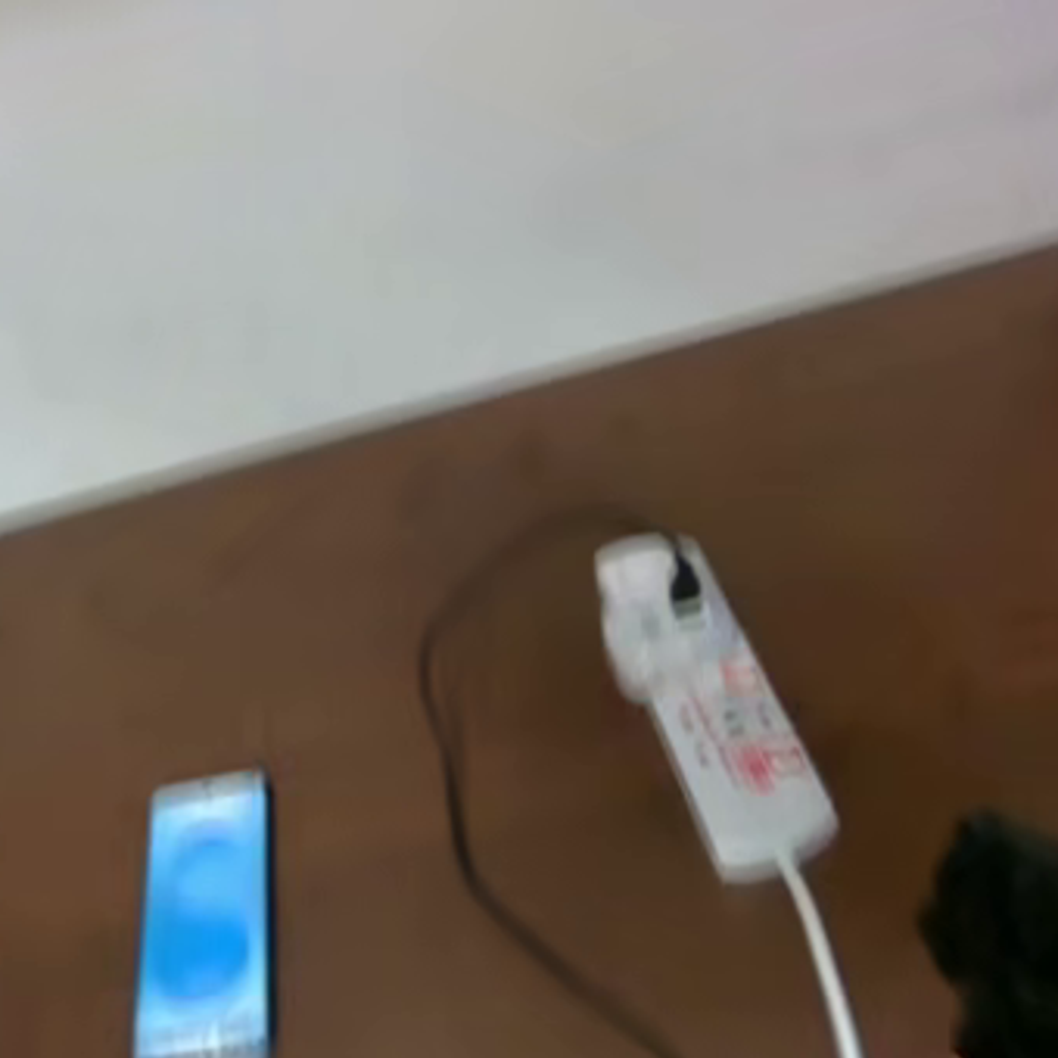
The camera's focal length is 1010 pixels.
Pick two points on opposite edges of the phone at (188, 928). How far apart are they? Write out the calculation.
Real size ≈ 7.2 cm
Endpoints: (144, 928), (269, 928)
Size in the image = 269 - 144 = 125 px
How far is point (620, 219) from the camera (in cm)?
68.6
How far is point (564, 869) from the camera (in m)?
0.536
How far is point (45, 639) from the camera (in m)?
0.720
